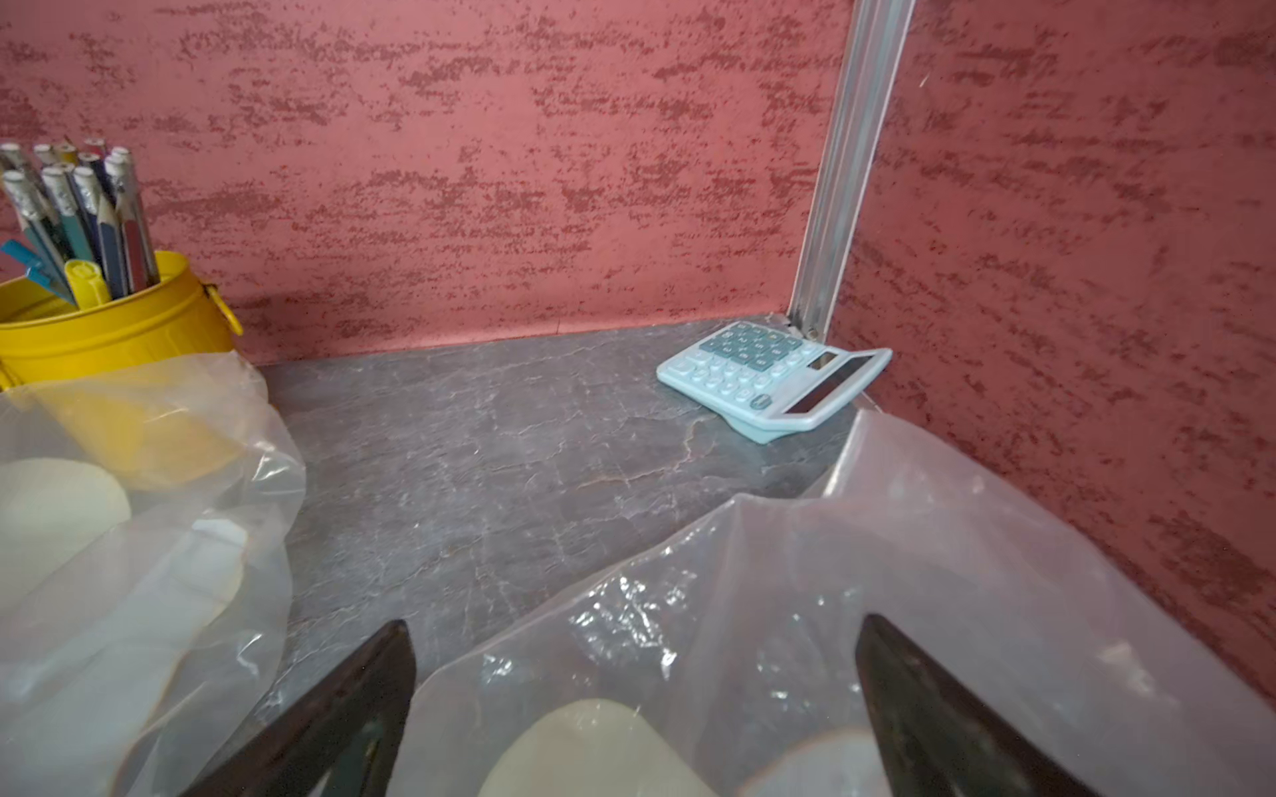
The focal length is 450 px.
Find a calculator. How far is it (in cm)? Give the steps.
Position in the image: (773, 380)
Edge pixels: (660, 364), (850, 401)
Size in the image = sqrt((850 - 660)^2 + (401 - 364)^2) = 194 px
Physical size: about 15.1 cm
Depth = focal length * physical size / size in the image = 450 * 15.1 / 194 = 35.0 cm
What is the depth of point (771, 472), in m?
0.304
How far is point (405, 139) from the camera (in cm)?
35.6
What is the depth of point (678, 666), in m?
0.208
